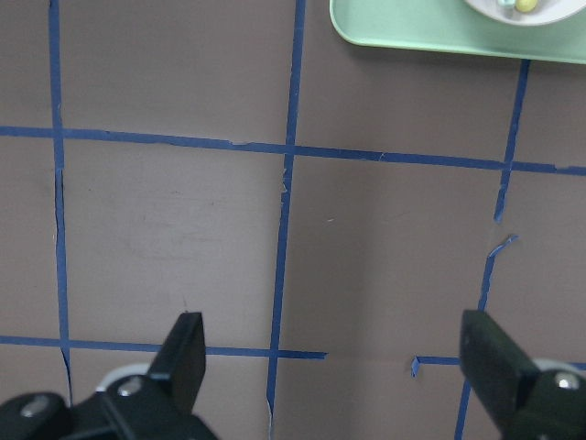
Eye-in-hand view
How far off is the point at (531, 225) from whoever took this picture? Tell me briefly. About 486 mm from the camera.
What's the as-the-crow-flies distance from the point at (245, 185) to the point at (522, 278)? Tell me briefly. Estimated: 337 mm.
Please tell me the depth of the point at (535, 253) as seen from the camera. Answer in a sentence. It's about 493 mm away.
